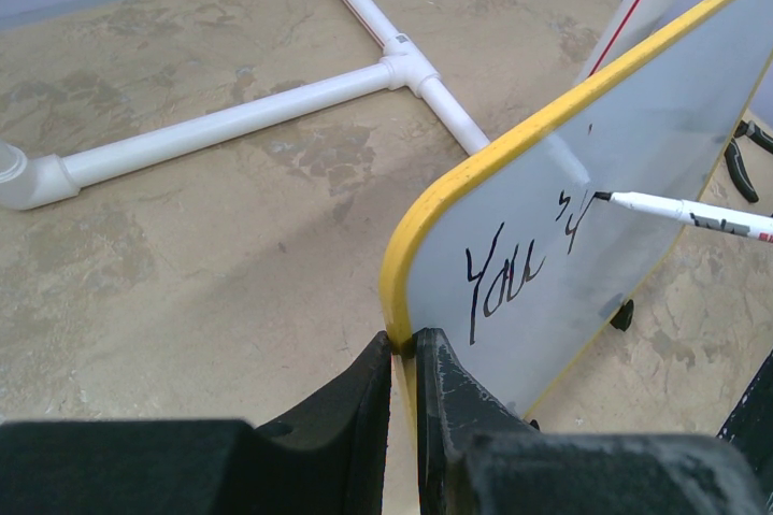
1. If you covered the half of the photo that doesn't show the marker near (767,229), which half would stay visible, right or left?
right
2. With the picture turned half a revolution, where would the gripper lie relative to the marker near (767,229), right or left?
right
